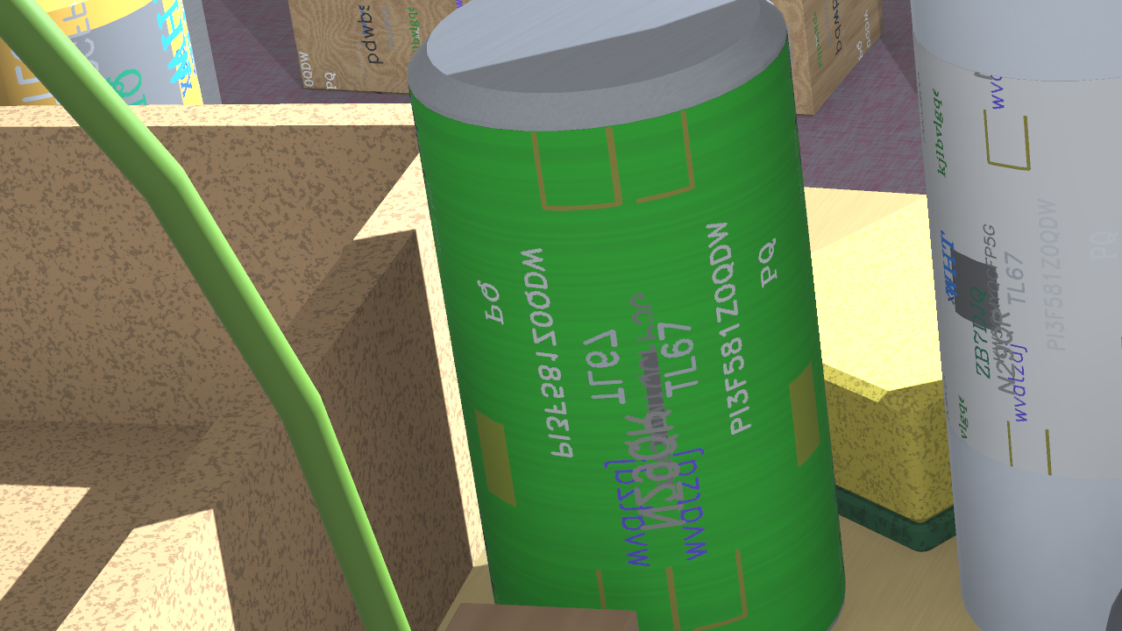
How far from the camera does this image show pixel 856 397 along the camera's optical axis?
1.916ft

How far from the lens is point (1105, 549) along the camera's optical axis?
21.01 inches

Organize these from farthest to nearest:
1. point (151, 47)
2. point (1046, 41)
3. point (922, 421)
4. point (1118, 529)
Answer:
point (151, 47), point (922, 421), point (1118, 529), point (1046, 41)

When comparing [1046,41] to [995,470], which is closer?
[1046,41]

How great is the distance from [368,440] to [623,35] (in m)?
0.090

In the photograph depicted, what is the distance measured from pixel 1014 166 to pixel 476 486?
4.69 inches

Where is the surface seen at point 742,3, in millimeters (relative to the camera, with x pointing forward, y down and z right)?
(524, -54, 31)

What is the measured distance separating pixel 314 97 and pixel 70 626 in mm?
2347

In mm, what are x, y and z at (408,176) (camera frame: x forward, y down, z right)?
(595, -27, -30)

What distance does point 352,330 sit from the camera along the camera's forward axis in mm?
544

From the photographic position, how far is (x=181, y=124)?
0.635m

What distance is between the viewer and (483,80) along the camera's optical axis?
50.9 cm

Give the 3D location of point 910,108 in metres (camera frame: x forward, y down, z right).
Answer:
(2.591, -0.176, 0.297)

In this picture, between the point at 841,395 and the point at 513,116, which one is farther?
the point at 841,395

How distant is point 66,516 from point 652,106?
20.1 centimetres

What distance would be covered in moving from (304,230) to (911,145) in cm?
192.0

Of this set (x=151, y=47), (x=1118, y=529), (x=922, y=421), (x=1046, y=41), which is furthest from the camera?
(x=151, y=47)

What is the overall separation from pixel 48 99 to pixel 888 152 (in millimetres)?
1896

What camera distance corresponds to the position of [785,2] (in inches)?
100.65

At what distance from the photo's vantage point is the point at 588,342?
1.693 ft

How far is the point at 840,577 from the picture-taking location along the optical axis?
0.565 m

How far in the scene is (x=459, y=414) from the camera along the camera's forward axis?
0.598 metres

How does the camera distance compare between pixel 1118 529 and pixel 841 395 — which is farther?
pixel 841 395
